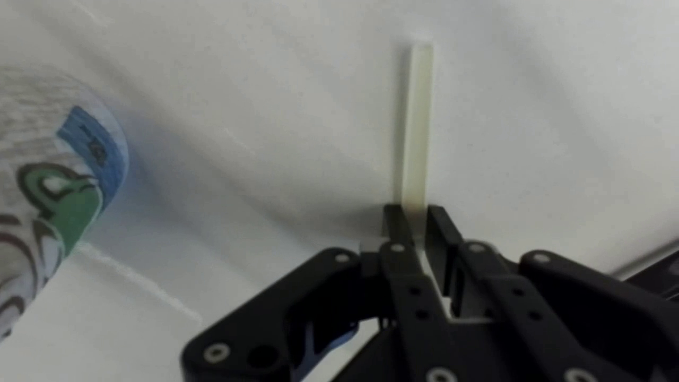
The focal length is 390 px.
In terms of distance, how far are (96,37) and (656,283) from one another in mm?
258

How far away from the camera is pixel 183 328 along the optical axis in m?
0.205

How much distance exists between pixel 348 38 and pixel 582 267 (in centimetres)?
10.7

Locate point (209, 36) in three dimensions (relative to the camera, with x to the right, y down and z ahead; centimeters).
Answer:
(-4.8, -5.6, 14.0)

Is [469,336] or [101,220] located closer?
[469,336]

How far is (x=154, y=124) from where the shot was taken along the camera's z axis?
154mm

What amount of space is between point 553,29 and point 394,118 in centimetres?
6.4

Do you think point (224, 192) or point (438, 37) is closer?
point (438, 37)

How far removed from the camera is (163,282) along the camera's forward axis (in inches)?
7.51

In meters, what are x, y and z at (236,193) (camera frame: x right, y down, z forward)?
(-0.046, 0.001, 0.168)

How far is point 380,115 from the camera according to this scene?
0.153 metres

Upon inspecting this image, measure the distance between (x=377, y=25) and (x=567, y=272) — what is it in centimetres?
10.2

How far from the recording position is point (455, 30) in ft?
0.459

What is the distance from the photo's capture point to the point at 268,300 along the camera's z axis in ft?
0.328

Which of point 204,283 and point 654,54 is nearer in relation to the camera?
point 654,54

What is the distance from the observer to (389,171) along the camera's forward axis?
0.539 ft

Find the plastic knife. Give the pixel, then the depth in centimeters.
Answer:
[419,122], 15.4 centimeters

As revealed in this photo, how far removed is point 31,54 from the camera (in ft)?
0.466
